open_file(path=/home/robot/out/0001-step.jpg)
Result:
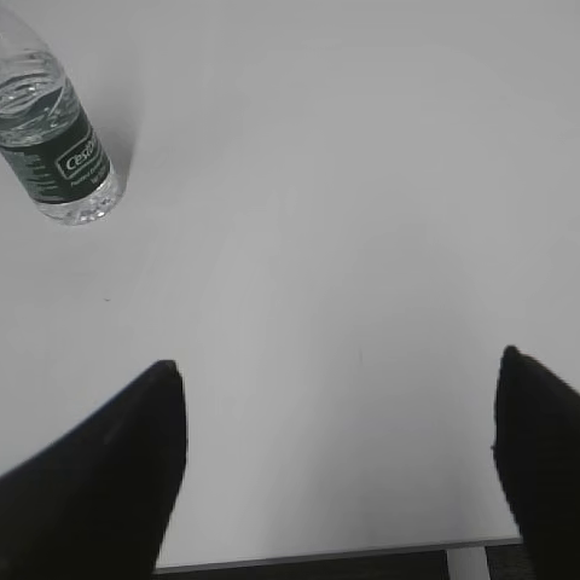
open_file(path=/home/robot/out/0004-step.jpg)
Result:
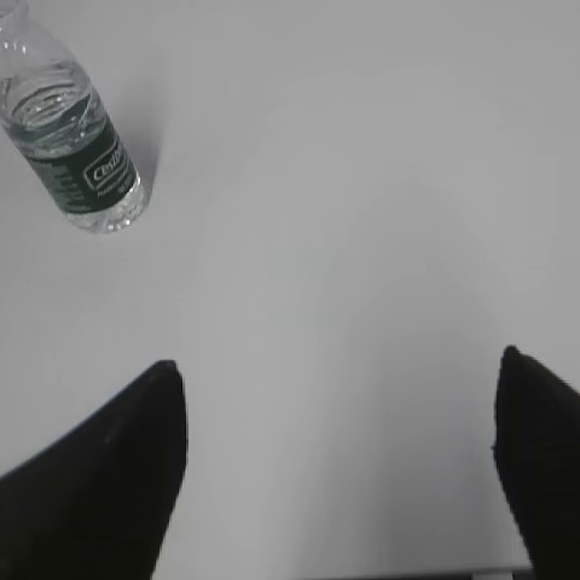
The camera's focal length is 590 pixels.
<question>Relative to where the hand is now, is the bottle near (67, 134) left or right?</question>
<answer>Left</answer>
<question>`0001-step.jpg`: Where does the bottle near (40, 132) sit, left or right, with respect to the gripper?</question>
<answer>Left</answer>
